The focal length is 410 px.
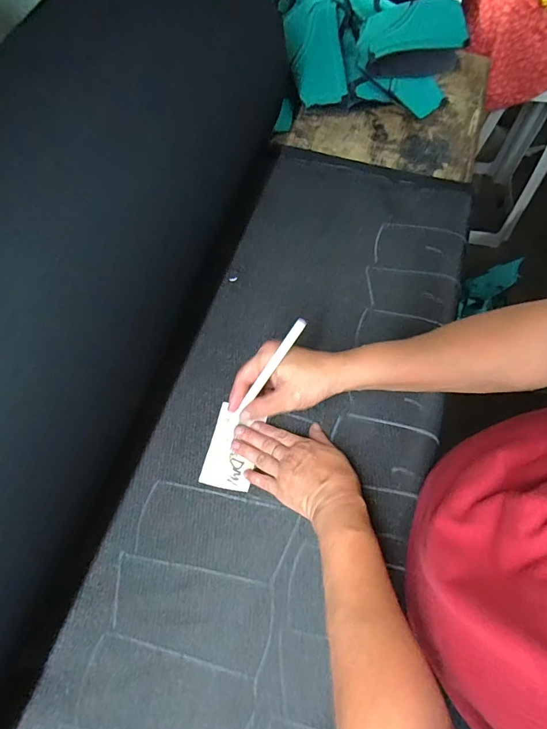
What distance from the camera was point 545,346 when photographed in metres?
0.333

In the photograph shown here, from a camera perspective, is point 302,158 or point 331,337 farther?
point 302,158

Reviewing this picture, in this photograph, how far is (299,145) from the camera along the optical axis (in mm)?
657

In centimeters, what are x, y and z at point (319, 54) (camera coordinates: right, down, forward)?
(7.1, -47.7, 63.3)

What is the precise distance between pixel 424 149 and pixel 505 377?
18.10 inches

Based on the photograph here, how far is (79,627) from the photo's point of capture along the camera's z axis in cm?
40.9

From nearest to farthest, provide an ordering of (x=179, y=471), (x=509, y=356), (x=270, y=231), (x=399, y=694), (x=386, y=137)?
(x=399, y=694) → (x=509, y=356) → (x=179, y=471) → (x=270, y=231) → (x=386, y=137)

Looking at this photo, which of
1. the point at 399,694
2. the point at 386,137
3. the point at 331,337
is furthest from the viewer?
the point at 386,137

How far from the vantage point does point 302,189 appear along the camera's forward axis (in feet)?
2.044

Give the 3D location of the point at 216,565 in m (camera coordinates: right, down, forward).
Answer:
(-0.059, 0.209, 0.429)

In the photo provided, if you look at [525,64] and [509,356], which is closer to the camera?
[509,356]

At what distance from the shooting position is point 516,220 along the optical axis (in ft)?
4.734

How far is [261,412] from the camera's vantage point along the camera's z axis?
1.272 feet

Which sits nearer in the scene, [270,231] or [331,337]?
[331,337]

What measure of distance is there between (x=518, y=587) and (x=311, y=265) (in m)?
0.437

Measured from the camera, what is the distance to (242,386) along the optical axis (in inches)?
15.75

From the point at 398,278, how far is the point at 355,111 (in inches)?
12.65

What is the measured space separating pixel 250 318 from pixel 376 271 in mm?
184

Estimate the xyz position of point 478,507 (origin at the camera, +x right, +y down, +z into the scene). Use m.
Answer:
(0.157, 0.109, 0.315)

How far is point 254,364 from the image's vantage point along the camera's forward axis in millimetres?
390

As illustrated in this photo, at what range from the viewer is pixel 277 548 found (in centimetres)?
43.4

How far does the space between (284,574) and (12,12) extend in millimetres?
747

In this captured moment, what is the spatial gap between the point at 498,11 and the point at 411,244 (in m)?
0.747
